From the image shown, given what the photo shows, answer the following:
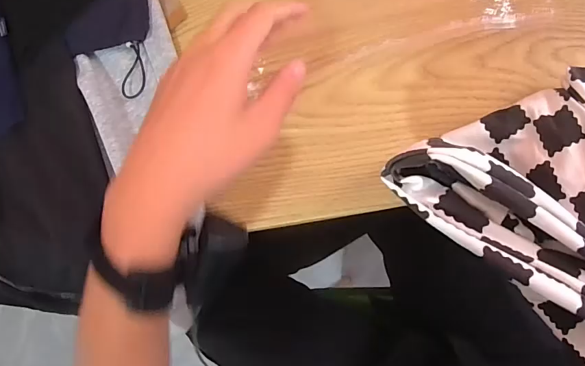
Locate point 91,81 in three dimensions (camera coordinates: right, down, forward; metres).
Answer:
(-0.200, -0.096, 0.368)

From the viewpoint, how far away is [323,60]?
0.358 meters

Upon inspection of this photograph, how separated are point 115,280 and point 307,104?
8.50 inches

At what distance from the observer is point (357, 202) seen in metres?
0.343

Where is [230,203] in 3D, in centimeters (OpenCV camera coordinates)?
(-5.4, 1.8, 36.4)

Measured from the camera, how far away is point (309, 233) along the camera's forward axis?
0.523 meters

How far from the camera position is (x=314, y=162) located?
35.4cm

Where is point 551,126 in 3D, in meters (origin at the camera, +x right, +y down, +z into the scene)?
(0.191, -0.043, 0.268)

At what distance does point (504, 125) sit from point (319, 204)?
0.536 ft

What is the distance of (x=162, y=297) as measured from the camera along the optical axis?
0.768 feet

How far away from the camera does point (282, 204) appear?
1.165ft

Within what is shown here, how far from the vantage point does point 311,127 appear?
35.8 cm

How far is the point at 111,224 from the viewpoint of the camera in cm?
22.0

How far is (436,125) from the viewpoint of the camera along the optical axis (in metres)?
0.334
